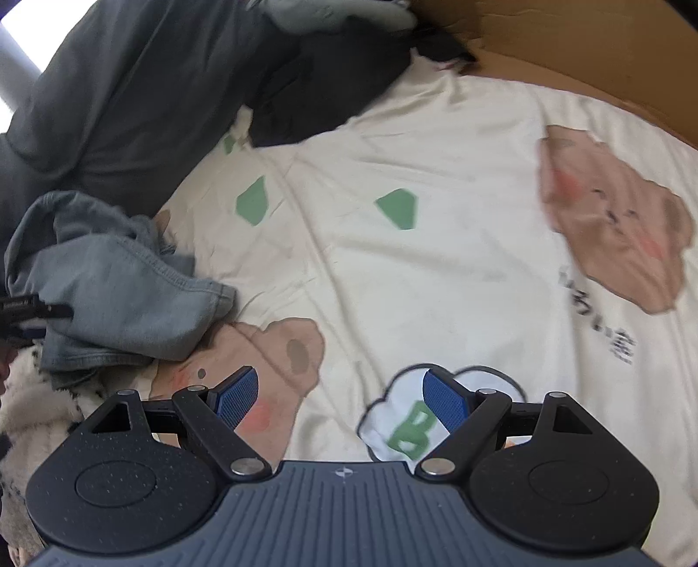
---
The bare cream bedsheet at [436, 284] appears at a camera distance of 0.258m.
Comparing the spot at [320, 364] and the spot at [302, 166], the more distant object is the spot at [302, 166].
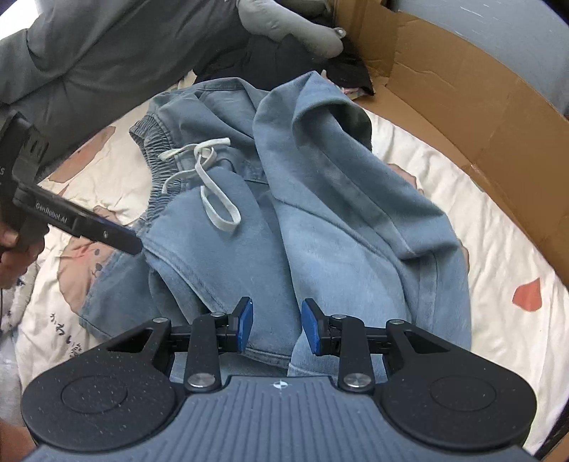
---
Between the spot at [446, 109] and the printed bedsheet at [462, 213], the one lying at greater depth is the spot at [446, 109].
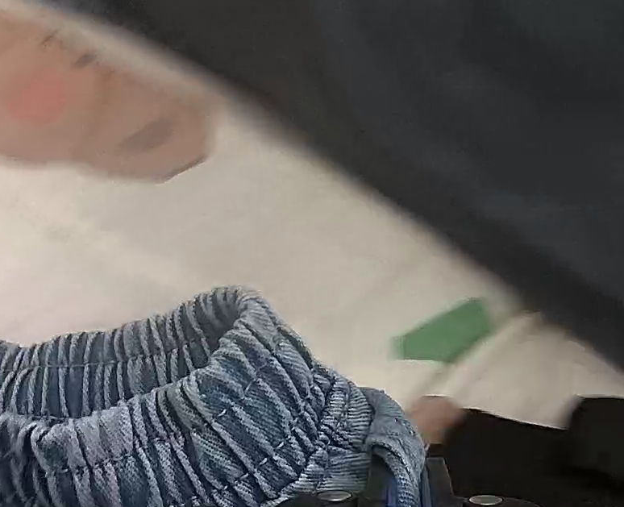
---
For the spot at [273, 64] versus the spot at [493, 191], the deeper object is the spot at [273, 64].
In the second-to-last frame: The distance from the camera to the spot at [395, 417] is 0.042m.
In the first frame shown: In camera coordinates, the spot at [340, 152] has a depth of 0.372m.
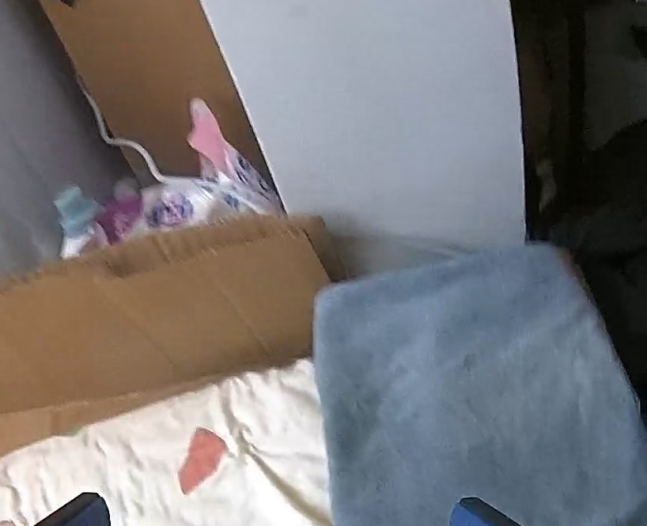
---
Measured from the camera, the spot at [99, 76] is 0.782m away.
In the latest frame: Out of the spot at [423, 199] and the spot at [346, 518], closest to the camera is the spot at [346, 518].
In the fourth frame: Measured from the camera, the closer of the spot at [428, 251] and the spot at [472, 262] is the spot at [472, 262].
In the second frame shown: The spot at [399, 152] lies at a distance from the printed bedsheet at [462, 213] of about 0.149m.
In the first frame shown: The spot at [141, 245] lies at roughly 0.351m from the camera.
